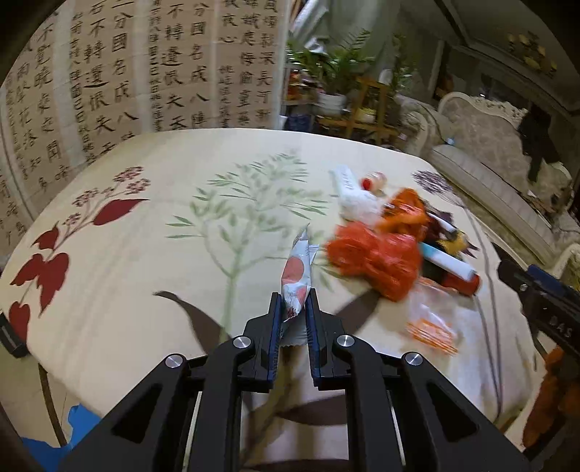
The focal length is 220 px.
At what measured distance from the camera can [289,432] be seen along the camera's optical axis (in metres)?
0.100

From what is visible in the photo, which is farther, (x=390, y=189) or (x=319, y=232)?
(x=390, y=189)

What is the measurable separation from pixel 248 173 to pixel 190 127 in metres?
0.712

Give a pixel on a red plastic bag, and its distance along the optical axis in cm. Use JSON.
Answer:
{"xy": [376, 259], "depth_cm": 16.6}

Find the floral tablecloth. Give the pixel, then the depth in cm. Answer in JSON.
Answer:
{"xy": [145, 254], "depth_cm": 18.1}

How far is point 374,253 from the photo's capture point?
168mm

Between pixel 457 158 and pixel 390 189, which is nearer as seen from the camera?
pixel 390 189

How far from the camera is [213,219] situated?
225 millimetres

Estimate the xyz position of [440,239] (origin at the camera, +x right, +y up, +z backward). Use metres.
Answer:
(0.168, 0.005, -0.213)

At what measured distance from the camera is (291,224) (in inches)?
9.15

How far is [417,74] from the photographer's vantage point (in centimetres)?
253.9

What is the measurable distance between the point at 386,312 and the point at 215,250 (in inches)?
6.30

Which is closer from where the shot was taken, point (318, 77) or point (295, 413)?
point (295, 413)

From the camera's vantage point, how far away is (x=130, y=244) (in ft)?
0.613

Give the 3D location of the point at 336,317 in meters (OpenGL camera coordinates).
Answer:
(0.020, -0.033, -0.095)

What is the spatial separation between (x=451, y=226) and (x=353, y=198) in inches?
4.62

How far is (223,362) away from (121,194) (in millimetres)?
308

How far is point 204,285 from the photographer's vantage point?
0.554ft

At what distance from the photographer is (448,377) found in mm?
124

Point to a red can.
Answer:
(462, 283)
